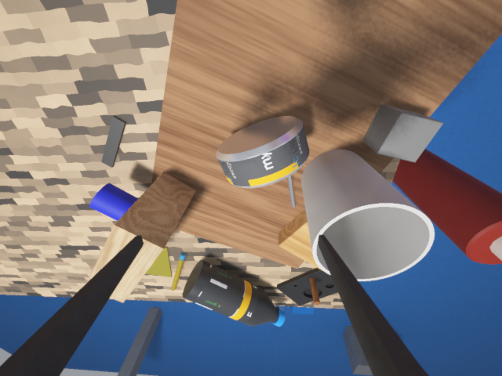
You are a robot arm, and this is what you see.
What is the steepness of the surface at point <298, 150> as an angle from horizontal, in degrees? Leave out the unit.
51

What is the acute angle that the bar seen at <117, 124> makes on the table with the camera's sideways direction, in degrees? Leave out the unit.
57

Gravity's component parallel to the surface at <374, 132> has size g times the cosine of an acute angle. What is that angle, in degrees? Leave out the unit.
0

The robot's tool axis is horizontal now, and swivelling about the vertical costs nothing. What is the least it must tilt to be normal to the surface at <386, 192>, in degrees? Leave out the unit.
3

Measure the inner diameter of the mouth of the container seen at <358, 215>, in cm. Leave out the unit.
8

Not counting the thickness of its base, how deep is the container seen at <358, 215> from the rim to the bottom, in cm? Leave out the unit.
10

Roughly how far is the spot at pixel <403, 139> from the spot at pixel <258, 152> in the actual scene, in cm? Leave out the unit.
14

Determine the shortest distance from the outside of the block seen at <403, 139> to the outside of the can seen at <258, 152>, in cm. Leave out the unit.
7

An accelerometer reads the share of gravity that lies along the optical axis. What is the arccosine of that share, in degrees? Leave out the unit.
33

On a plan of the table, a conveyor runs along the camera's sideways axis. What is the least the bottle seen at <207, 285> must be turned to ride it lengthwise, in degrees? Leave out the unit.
35

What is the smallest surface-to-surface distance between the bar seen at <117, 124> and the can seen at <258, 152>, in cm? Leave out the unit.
12

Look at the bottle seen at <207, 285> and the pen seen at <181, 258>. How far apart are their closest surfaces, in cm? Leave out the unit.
2

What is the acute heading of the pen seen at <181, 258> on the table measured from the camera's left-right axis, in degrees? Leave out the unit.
70

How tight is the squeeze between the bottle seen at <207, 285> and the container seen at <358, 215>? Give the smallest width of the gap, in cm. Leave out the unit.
19

